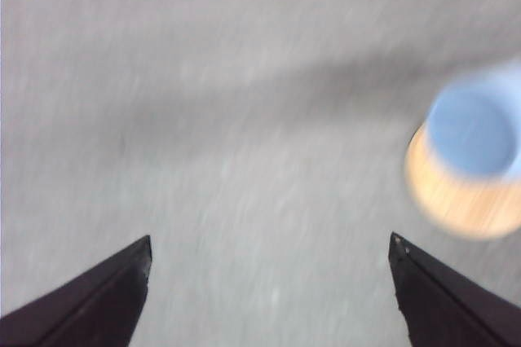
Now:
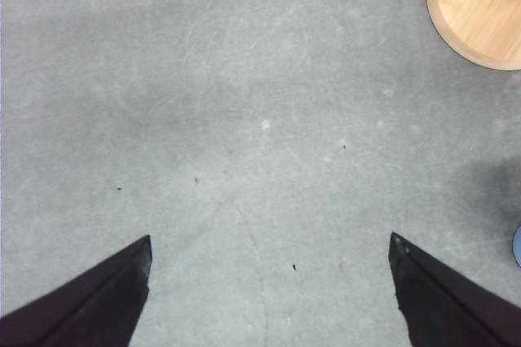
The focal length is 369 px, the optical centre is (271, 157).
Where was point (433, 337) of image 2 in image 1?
on the gripper
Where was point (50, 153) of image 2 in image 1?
hidden
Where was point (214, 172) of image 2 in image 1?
[231, 335]
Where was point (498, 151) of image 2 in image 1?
hidden
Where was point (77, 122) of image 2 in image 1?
hidden
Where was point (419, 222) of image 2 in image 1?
out of view
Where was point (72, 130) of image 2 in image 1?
hidden
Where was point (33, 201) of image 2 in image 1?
out of view
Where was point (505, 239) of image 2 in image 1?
out of view
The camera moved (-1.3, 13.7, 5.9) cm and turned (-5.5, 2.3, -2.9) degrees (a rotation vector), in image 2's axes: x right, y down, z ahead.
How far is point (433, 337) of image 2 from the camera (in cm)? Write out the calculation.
Match in image 1: it moves with the camera, so can't triangulate
Depth by eye ≈ 9.8 cm
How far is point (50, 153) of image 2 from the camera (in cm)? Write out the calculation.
Match in image 1: hidden, so can't triangulate
Depth by eye ≈ 36.1 cm
